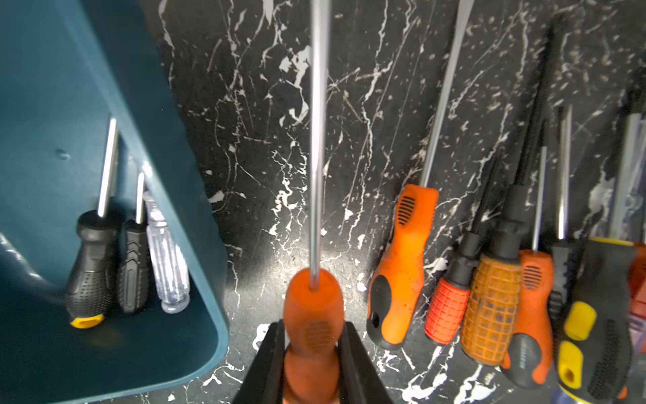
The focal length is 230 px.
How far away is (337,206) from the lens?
156 millimetres

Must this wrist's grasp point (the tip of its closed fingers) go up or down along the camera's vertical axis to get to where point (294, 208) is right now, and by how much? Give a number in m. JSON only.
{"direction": "up", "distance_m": 0.048}

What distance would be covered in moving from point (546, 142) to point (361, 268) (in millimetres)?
131

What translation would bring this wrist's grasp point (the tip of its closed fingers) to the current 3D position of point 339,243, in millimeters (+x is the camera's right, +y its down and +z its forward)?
(17, -25, 68)

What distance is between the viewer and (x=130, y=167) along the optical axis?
145 millimetres

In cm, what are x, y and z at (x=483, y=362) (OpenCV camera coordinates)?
(10.6, 9.1, 14.1)

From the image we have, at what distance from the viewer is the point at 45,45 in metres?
0.116

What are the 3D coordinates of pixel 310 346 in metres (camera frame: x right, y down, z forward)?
(-0.001, 0.039, 0.067)

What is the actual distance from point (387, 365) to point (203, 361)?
14.0cm

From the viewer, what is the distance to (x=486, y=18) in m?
0.121

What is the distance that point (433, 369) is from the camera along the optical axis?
17.9 centimetres

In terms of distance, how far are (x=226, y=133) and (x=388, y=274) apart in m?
0.137

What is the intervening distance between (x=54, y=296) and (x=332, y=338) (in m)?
0.231

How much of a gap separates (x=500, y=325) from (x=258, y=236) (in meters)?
0.163

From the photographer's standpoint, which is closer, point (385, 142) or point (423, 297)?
point (385, 142)

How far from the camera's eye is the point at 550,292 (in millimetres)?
140

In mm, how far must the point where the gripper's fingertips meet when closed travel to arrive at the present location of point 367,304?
89

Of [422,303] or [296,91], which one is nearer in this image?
[296,91]

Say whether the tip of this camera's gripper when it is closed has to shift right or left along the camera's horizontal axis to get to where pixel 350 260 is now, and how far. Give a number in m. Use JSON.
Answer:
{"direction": "right", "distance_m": 0.026}

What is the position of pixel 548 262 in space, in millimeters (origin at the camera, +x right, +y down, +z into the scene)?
(138, 31, 133)

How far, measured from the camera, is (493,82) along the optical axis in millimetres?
128

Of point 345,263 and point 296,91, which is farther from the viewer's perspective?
point 345,263

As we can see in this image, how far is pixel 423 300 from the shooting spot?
166mm

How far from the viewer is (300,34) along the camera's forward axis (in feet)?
0.439
